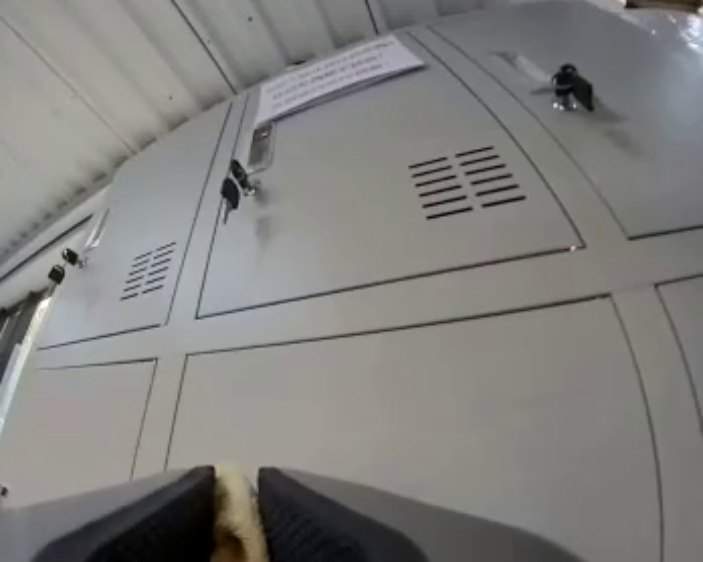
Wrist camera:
Input: Work out how far the point at (479,108) is from the camera's viewpoint.
Output: 26.1 centimetres.
Input: Give the depth of the point at (116,368) relative to the camera.
Output: 19.7 centimetres.
Input: What's the distance to the point at (265,332) from the camera position?
Output: 18.6 centimetres.
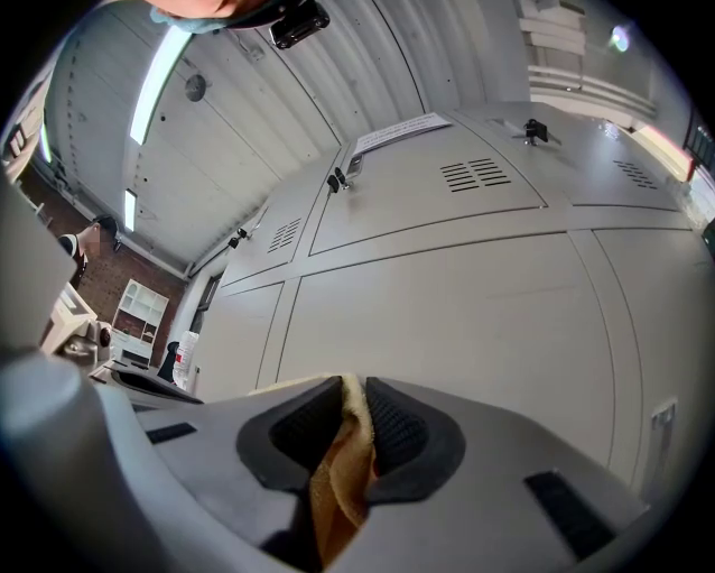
Input: Work out how far the point at (349,260) is from the camera's viewpoint.
Output: 16.7 centimetres.
Input: Give the depth of the point at (341,311) relative to the camera.
Output: 14.2 centimetres.
Input: What's the distance to the point at (395,232) from the camera position?
Output: 15.9 centimetres.
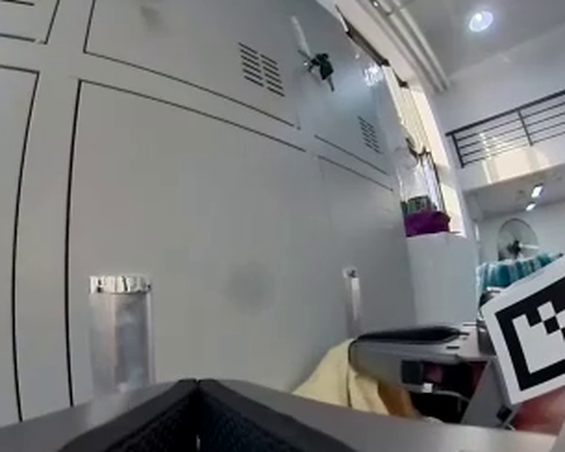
Input: Work out how far the point at (117,425) is from the camera's viewpoint.
Output: 5.7 centimetres.
Input: Give the depth of the point at (87,375) relative to the camera.
Output: 12.5 centimetres.
Input: What's the distance to the point at (62,238) from the camera position?
Output: 13.1 centimetres.
